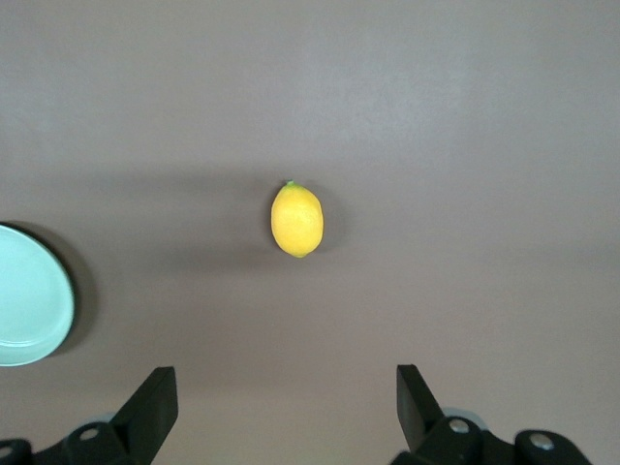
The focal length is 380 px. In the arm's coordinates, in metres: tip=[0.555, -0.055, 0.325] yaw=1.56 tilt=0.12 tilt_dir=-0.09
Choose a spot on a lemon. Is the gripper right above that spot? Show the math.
Lemon: at (295, 219)
Where the gripper would land: (302, 230)
Offset right in the image ≈ -0.007 m
Offset up in the image ≈ 0.013 m
Image right, in the arm's axes = (cos(yaw), sin(yaw)) = (cos(1.56), sin(1.56)) = (0.011, 1.000)
Image up, in the arm's axes = (-sin(yaw), cos(yaw)) = (-1.000, 0.011)
Move = offset right × image right + offset up × image up = -0.007 × (0.011, 1.000) + 0.013 × (-1.000, 0.011) = (-0.013, -0.007) m
Goal = tip + move = (0.555, -0.055) + (-0.013, -0.007) = (0.542, -0.062) m
Length of the move = √((-0.013)² + (-0.007)²) = 0.015 m
Lined up (within 0.02 m)? 0.015 < 0.02, so yes
